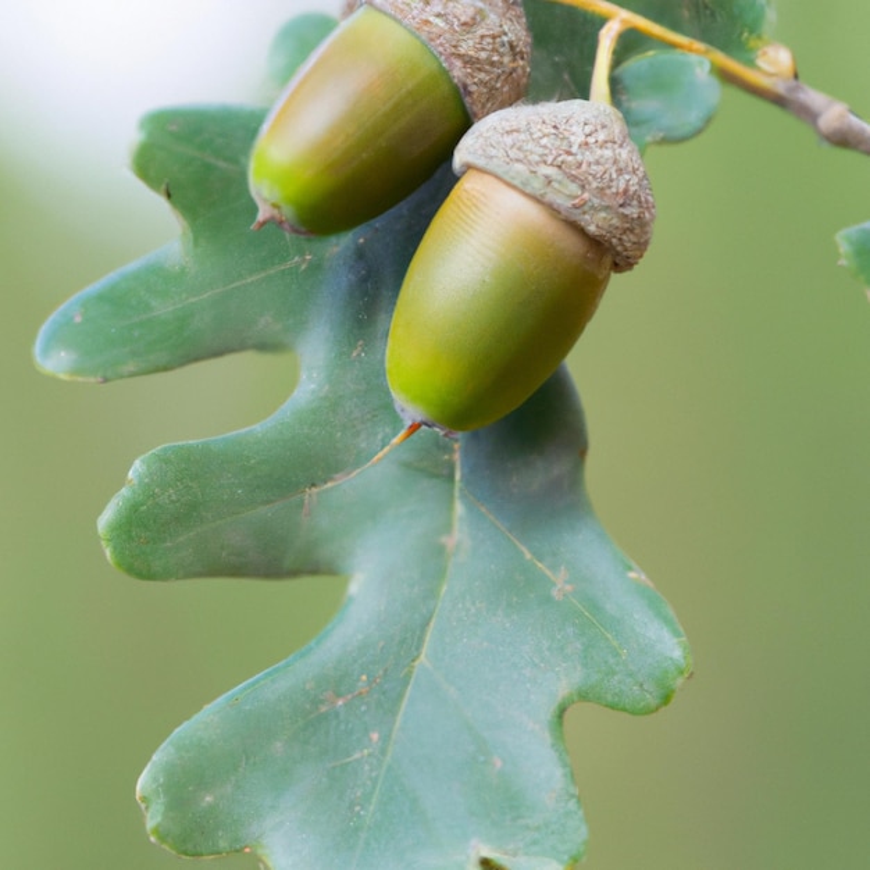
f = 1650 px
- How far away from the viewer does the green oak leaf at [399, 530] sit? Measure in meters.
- 0.154 m
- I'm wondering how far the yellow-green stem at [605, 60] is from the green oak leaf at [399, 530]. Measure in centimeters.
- 4.7 cm
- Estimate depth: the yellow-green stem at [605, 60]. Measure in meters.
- 0.148 m
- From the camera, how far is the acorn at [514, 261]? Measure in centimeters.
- 13.6 cm
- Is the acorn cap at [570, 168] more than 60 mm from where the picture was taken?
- yes
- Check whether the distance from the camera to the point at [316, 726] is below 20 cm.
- yes
